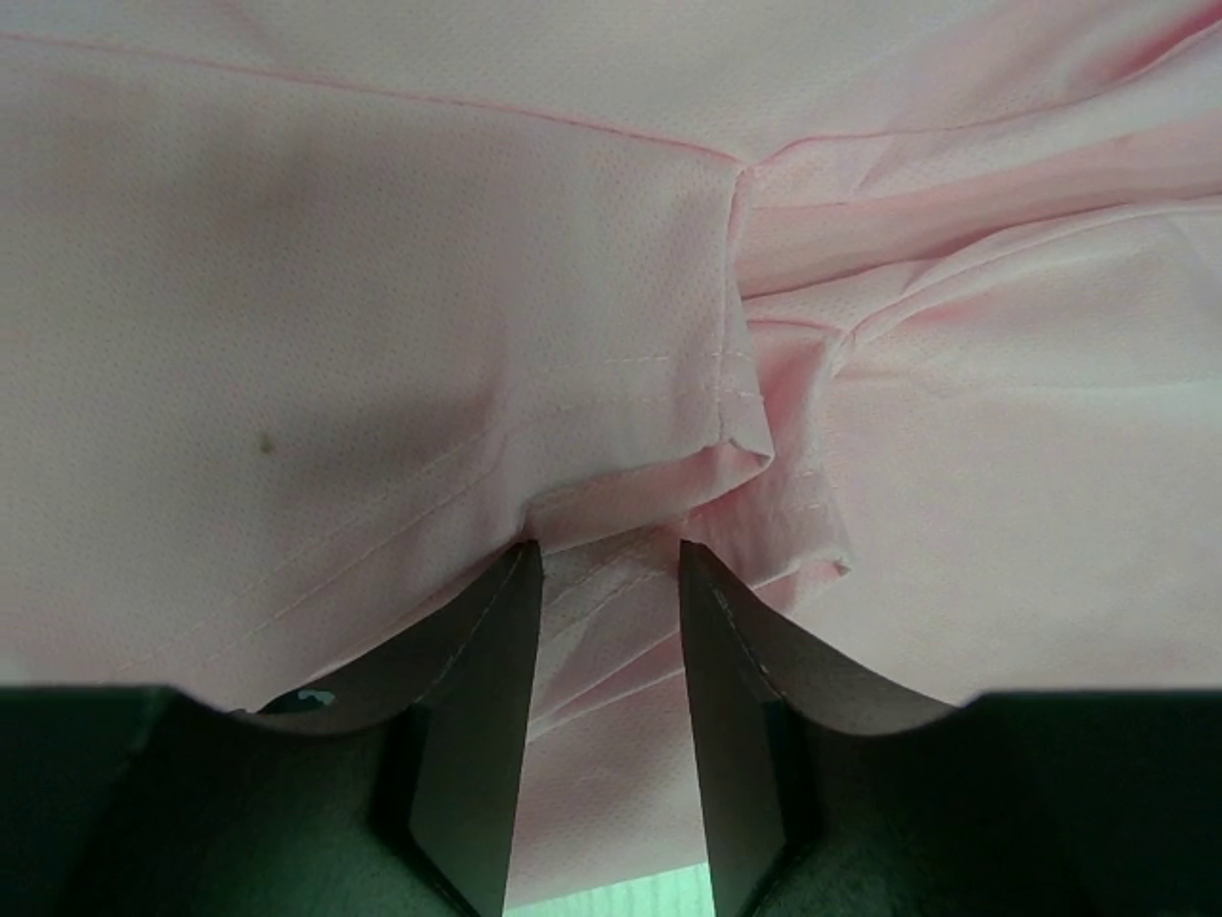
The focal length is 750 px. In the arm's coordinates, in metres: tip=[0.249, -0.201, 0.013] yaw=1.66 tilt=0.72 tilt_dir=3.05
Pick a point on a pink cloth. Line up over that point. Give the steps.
Pink cloth: at (829, 291)
Going straight down, the gripper lands at: (604, 552)
Gap right in the image ≈ 0.047 m
Gap up in the image ≈ 0.052 m
Image right, in the arm's axes = (cos(yaw), sin(yaw)) = (cos(1.66), sin(1.66)) = (-0.089, 0.996)
Image up, in the arm's axes = (-sin(yaw), cos(yaw)) = (-0.996, -0.089)
Move = gap right × image right + gap up × image up = 0.047 × (-0.089, 0.996) + 0.052 × (-0.996, -0.089) = (-0.056, 0.042) m
Goal = tip + move = (0.249, -0.201) + (-0.056, 0.042) = (0.193, -0.159) m
Distance to move = √((-0.056)² + 0.042²) = 0.070 m
Already lined up (within 0.02 m)? 0.070 ≥ 0.02, so no
